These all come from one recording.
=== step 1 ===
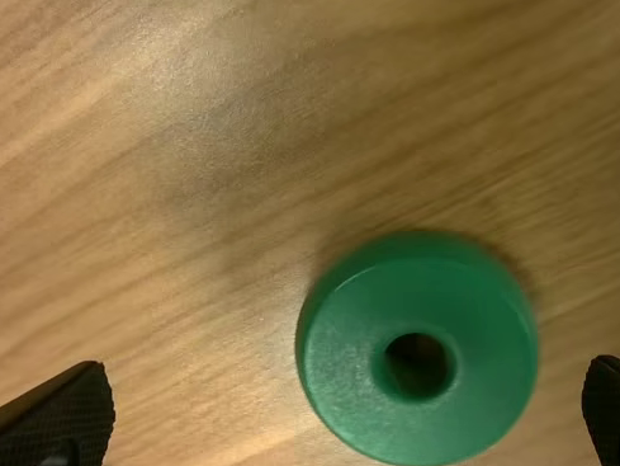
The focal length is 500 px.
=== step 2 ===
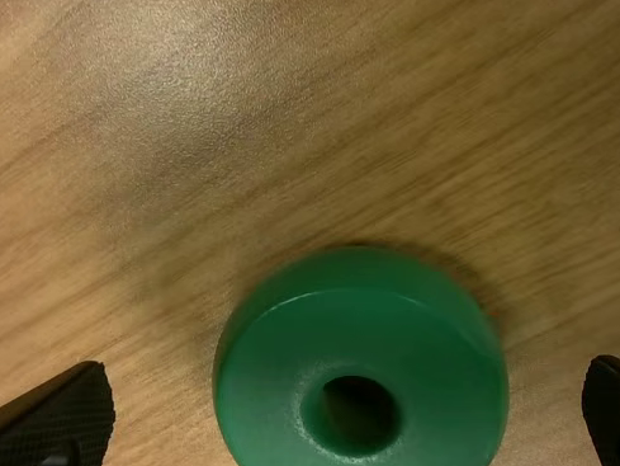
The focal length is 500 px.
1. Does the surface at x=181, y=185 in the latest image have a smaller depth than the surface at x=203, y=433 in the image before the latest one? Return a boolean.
true
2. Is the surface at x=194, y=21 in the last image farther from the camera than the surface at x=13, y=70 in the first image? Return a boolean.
false
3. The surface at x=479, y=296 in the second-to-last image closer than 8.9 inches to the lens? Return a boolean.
true
